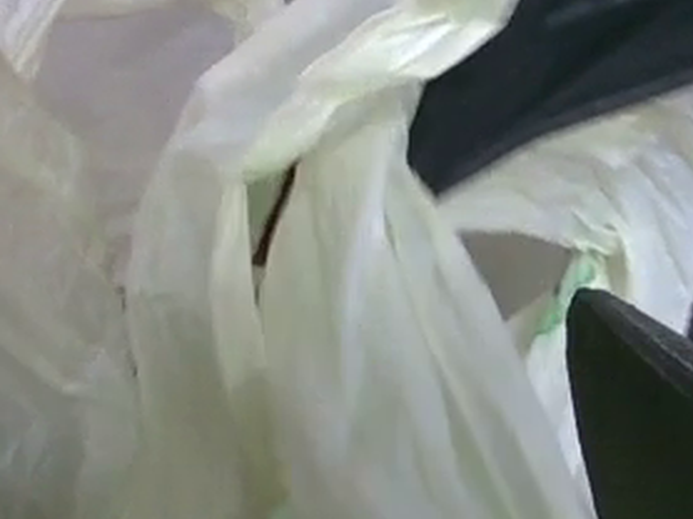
| foreground pick, the point at [350, 370] vs the point at [579, 71] | point at [350, 370] |
| the point at [327, 440] camera distance (centimeters) | 11.0 |
| the point at [479, 500] distance to camera (centimeters) | 10.6 |
| depth reading for the point at [210, 160] (centimeters) | 11.8 |
| more distant: the point at [654, 58] or the point at [362, 335] | point at [654, 58] |
